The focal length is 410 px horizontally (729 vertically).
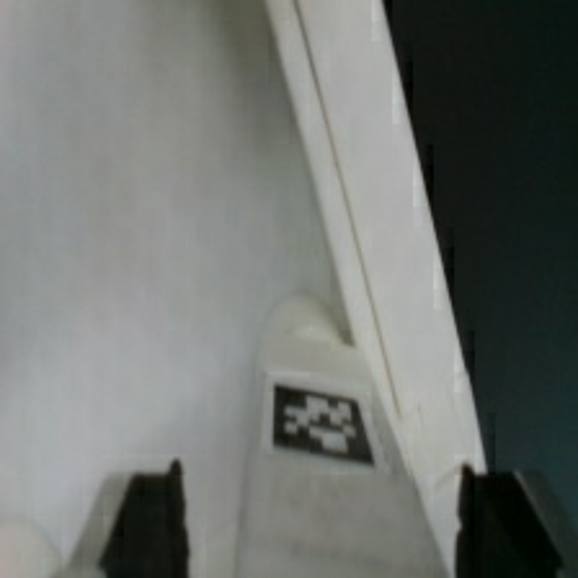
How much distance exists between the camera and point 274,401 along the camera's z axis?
82 mm

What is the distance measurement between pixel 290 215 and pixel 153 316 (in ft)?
0.168

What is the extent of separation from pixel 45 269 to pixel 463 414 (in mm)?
138

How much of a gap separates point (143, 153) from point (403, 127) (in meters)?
0.083

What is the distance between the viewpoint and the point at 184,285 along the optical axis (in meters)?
0.141

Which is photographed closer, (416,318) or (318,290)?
(416,318)

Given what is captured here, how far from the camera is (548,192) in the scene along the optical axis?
14.4 cm

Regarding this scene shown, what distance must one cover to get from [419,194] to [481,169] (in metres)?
0.041

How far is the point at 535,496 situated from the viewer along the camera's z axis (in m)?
0.074

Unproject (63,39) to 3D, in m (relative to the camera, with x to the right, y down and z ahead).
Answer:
(-0.073, -0.044, 0.130)

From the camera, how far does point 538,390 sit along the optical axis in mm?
152

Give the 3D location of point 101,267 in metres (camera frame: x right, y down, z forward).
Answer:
(-0.065, -0.003, 0.139)

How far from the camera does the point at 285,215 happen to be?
0.139 meters

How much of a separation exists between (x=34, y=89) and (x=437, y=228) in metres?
0.137

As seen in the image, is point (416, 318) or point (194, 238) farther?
point (194, 238)

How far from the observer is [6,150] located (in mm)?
133

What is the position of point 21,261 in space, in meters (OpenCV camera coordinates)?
(-0.091, -0.004, 0.137)

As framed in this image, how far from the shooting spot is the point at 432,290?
118 millimetres

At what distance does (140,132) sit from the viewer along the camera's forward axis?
5.30 inches

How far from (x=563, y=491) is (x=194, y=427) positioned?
14.1 centimetres
